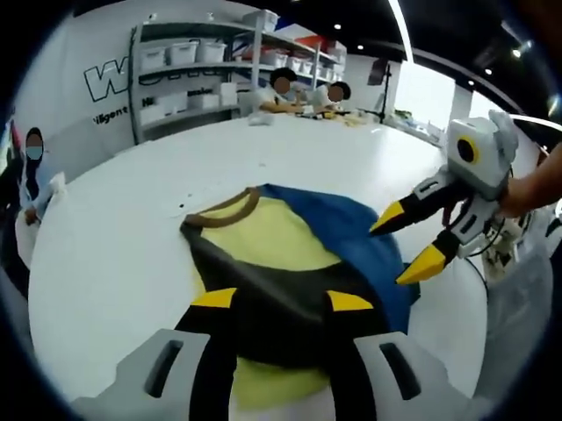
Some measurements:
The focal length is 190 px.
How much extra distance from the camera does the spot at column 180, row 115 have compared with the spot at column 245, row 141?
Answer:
0.93 metres behind.
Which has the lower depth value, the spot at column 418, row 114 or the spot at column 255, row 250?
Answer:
The spot at column 255, row 250 is the nearer one.
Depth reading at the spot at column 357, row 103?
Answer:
Roughly 4.36 metres from the viewpoint.
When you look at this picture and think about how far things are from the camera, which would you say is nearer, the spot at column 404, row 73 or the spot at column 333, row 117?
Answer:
The spot at column 333, row 117 is closer.
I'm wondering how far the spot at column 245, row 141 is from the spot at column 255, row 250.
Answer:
That's roughly 0.48 metres.
